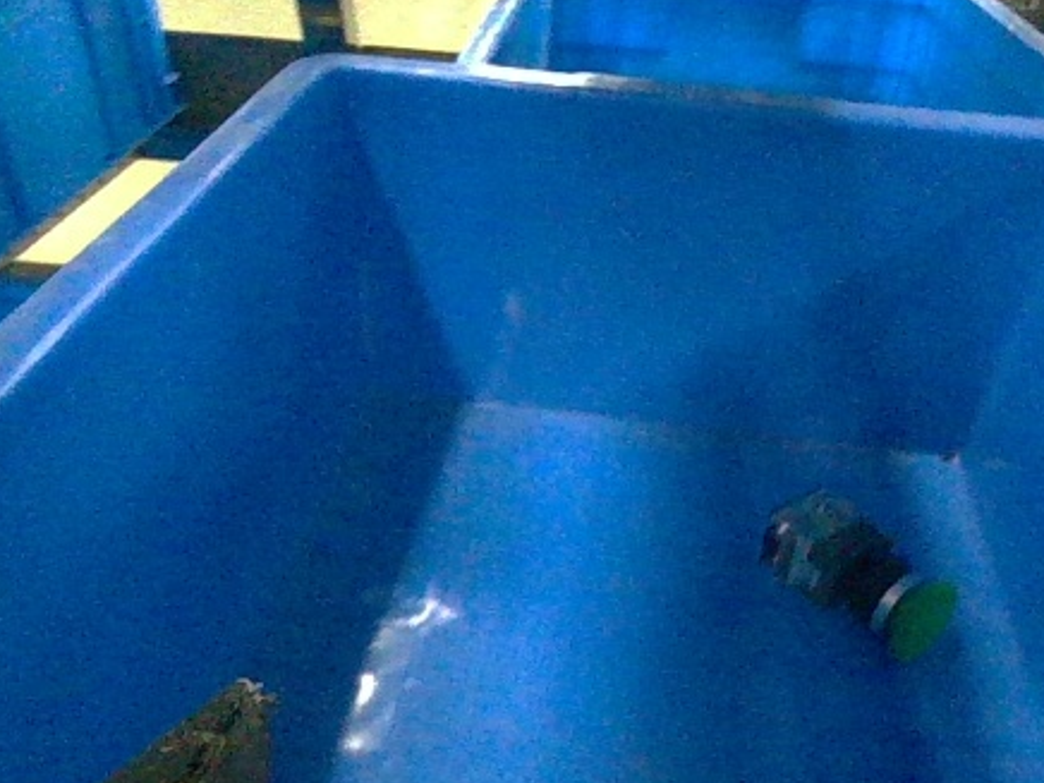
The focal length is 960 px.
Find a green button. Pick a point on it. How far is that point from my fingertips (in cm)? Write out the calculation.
Where the fingertips would meet: pixel (664, 720), depth ≈ 10.1 cm
Green button: pixel (865, 573), depth ≈ 39.1 cm
Forward = object depth − fingertip depth = 39.1 − 10.1 = 29.0 cm
Right of the fingertips ≈ 10.8 cm
Down from the fingertips ≈ 0.6 cm
Distance = √(forward² + right² + down²) = √(29.0² + 10.8² + 0.6²) = 31.0 cm
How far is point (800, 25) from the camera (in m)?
0.776
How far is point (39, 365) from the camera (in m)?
0.226
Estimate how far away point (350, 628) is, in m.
0.390
